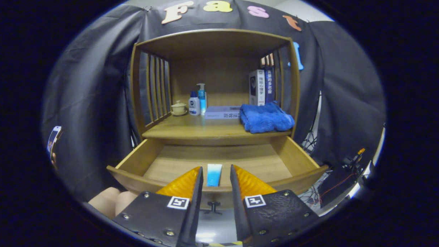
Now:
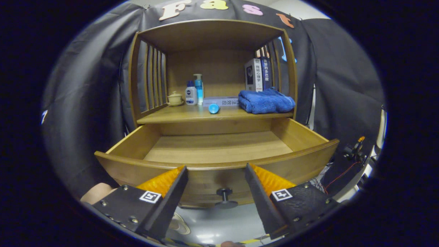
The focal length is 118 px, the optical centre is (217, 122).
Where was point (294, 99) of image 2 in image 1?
[294, 116]
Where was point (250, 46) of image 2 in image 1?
[255, 54]
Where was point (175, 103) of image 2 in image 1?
[179, 113]
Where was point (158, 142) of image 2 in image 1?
[162, 151]
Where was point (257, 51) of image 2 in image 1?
[262, 59]
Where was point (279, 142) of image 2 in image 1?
[275, 157]
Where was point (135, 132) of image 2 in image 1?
[141, 146]
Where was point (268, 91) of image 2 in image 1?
[269, 105]
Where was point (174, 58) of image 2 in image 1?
[177, 65]
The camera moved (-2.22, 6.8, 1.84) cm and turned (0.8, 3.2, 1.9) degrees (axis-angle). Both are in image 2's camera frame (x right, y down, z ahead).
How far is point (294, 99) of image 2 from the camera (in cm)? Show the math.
Same point in image 1: (294, 116)
Lens distortion: too large to triangulate
Estimated depth ≈ 32.2 cm
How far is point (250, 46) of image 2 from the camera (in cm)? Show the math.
Same point in image 1: (255, 54)
Lens distortion: too large to triangulate
Estimated depth ≈ 50.6 cm
